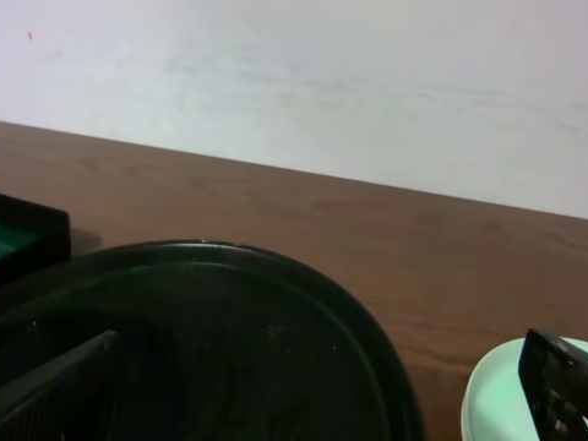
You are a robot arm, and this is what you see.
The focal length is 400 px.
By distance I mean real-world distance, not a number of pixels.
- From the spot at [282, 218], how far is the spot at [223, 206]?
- 82 mm
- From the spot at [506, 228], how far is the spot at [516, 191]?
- 78 mm
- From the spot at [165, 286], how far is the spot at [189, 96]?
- 388 mm
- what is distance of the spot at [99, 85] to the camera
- 706 mm
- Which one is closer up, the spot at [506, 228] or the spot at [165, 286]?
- the spot at [165, 286]
